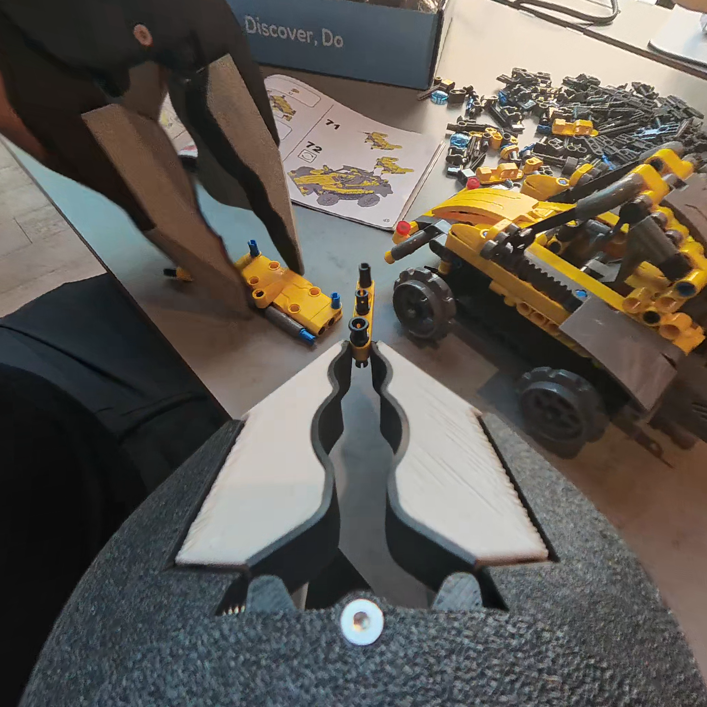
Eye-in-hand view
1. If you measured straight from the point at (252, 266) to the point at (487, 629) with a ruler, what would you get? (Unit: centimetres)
Close to 21.5 cm.
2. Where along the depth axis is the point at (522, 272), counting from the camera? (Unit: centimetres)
Roughly 16.7 cm from the viewpoint.
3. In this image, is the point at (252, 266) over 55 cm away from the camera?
no
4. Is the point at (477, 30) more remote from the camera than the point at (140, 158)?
yes
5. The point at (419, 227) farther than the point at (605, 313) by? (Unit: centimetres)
Depth difference is 8.4 cm.
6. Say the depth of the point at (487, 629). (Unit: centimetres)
4.7 cm from the camera.
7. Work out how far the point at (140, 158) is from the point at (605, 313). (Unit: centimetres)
It comes to 18.9 cm.
